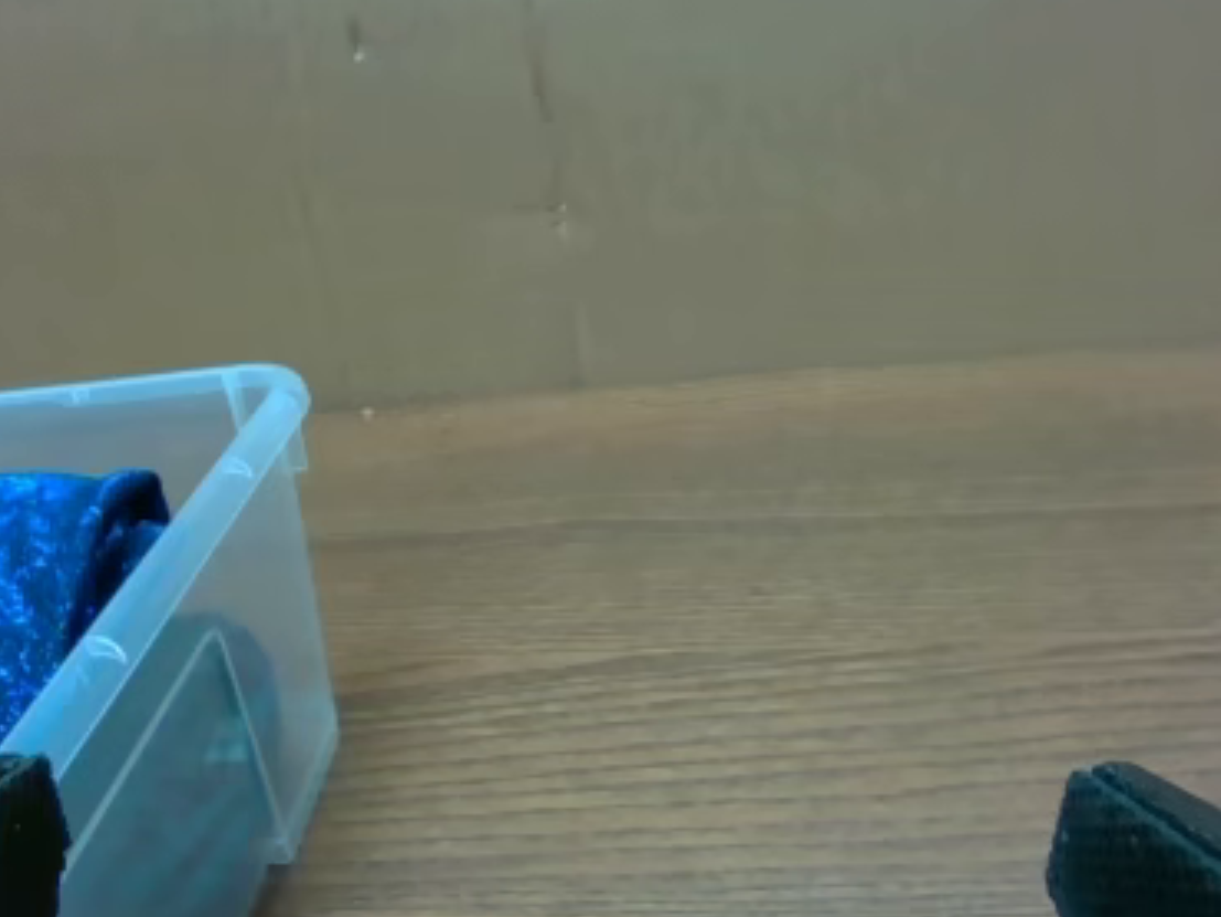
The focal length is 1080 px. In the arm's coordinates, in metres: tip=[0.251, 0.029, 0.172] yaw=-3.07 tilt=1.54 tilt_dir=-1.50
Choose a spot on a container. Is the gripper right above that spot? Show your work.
Container: pixel (180, 723)
Going straight down, the gripper lands: below the image
Error right in the image ~ -0.112 m
Error up in the image ~ 0.140 m
Image right, in the arm's axes = (cos(yaw), sin(yaw)) = (cos(-3.07), sin(-3.07)) = (-0.997, -0.072)
Image up, in the arm's axes = (-sin(yaw), cos(yaw)) = (0.072, -0.997)
Move = error right * image right + error up * image up = -0.112 * (-0.997, -0.072) + 0.140 * (0.072, -0.997) = (0.122, -0.132) m
Goal = tip + move = (0.251, 0.029) + (0.122, -0.132) = (0.373, -0.103) m
Distance to move = sqrt(0.122**2 + (-0.132)**2) = 0.180 m
Lined up (within 0.02 m)? 0.180 >= 0.02, so no
